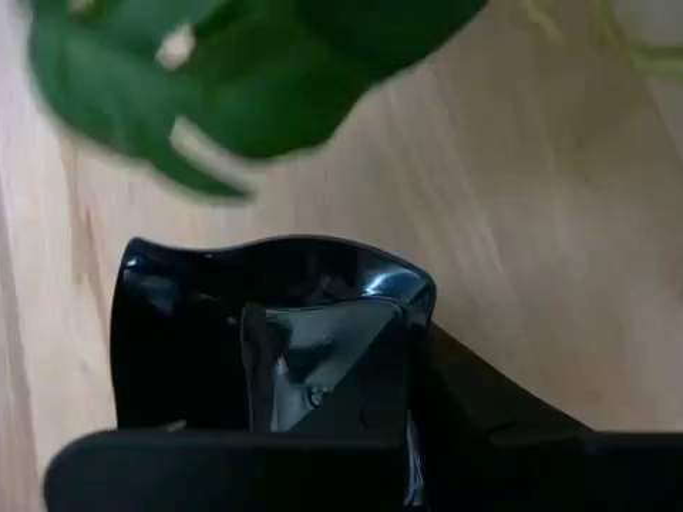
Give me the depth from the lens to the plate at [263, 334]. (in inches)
I'd say 4.4 in.

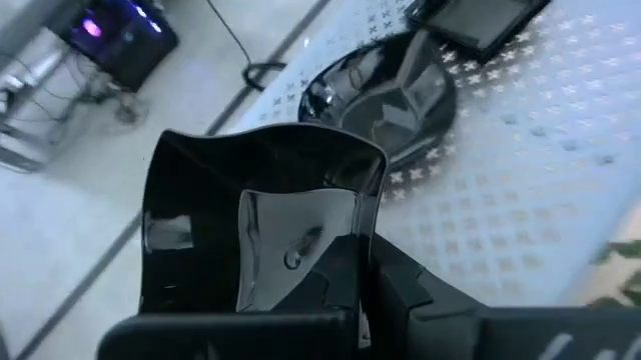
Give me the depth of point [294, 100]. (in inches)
I'd say 9.5 in.

